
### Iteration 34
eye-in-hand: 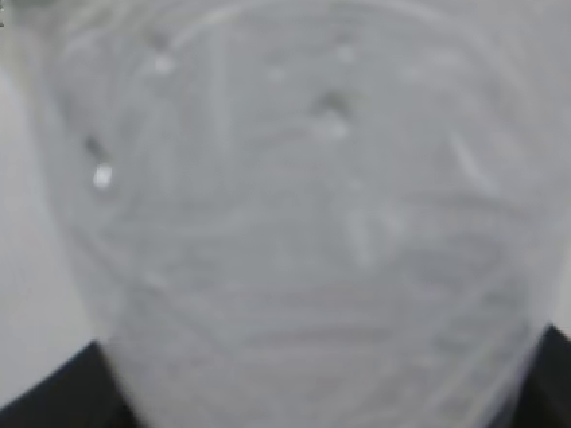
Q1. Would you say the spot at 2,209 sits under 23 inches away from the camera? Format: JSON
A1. {"answer": true}

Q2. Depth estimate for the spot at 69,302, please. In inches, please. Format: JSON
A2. {"answer_in": 10.0}

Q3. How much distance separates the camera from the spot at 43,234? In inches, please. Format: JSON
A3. {"answer_in": 11.3}


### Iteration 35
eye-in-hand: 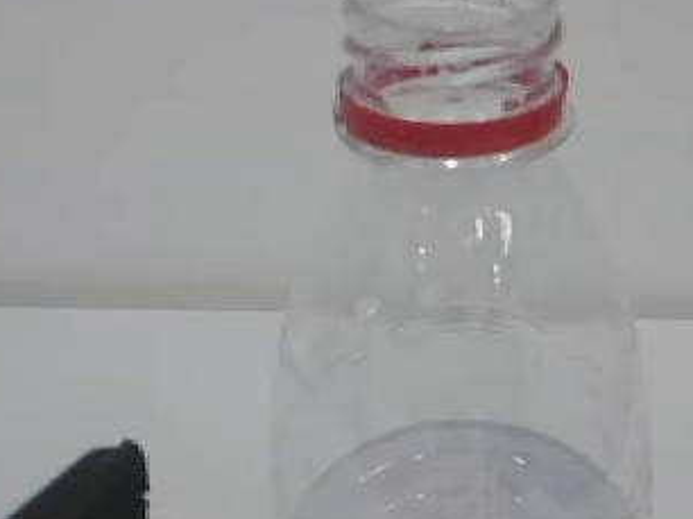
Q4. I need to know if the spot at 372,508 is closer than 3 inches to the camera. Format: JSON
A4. {"answer": false}

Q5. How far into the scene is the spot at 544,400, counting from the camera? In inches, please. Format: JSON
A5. {"answer_in": 16.6}

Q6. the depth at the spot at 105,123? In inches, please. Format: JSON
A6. {"answer_in": 18.1}

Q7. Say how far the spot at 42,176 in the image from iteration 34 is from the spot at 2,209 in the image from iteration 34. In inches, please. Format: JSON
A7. {"answer_in": 0.9}

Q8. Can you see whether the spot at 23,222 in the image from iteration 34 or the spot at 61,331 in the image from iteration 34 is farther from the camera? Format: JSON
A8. {"answer": "spot at 23,222 in the image from iteration 34"}

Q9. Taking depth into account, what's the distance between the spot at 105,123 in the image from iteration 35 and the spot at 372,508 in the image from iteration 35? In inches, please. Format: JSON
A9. {"answer_in": 12.6}

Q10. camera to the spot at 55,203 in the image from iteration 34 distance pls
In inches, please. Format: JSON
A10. {"answer_in": 11.7}

